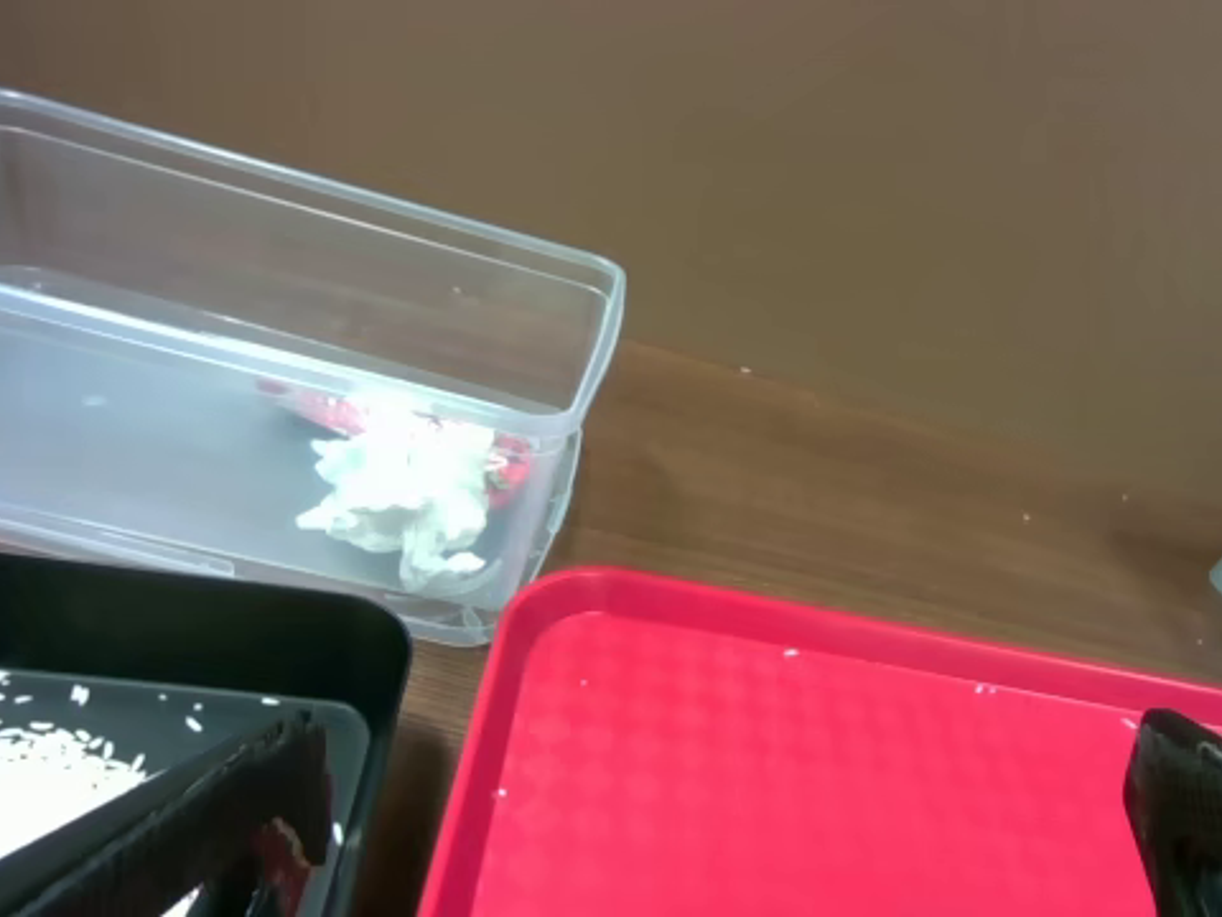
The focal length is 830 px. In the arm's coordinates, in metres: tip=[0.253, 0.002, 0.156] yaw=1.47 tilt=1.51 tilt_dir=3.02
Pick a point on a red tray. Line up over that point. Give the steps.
Red tray: at (747, 755)
Going straight down, the gripper lands: below the image
Offset right in the image ~ 0.057 m
Offset up in the image ~ 0.151 m
Image right, in the arm's axes = (cos(yaw), sin(yaw)) = (cos(1.47), sin(1.47)) = (0.101, 0.995)
Image up, in the arm's axes = (-sin(yaw), cos(yaw)) = (-0.995, 0.101)
Move = offset right * image right + offset up * image up = 0.057 * (0.101, 0.995) + 0.151 * (-0.995, 0.101) = (-0.144, 0.072) m
Target = tip + move = (0.253, 0.002) + (-0.144, 0.072) = (0.109, 0.074) m
Distance to move = sqrt((-0.144)**2 + 0.072**2) = 0.161 m
Lined up before moving (within 0.02 m)? 0.161 >= 0.02, so no
